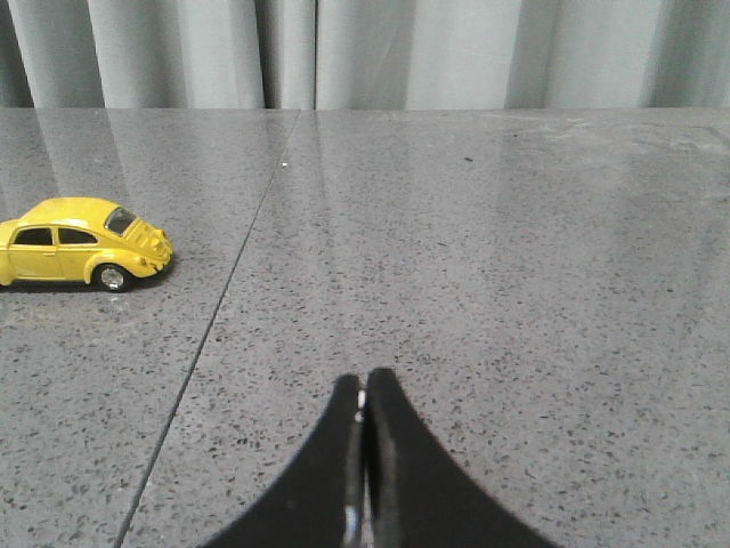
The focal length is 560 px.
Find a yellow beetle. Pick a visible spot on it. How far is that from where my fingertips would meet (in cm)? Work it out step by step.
Where the fingertips would meet: pixel (375, 415), depth ~ 11.7 cm
Yellow beetle: pixel (87, 240), depth ~ 29.2 cm
Ahead = object depth - fingertip depth = 29.2 - 11.7 = 17.5 cm
Right of the fingertips ~ -14.4 cm
Down from the fingertips ~ -4.3 cm
Straight-line distance = sqrt(ahead**2 + right**2 + down**2) = sqrt(17.5**2 + (-14.4)**2 + (-4.3)**2) = 23.1 cm
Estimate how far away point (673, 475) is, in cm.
19.3
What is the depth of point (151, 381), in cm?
23.5
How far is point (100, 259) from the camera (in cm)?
29.1
